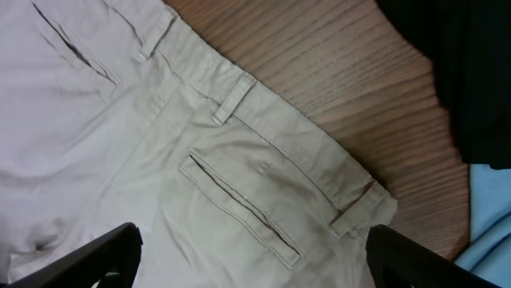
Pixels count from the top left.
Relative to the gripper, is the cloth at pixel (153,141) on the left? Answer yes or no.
Yes.
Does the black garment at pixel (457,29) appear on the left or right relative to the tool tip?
Right.
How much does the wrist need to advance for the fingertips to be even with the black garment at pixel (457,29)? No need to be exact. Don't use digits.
Twelve centimetres.
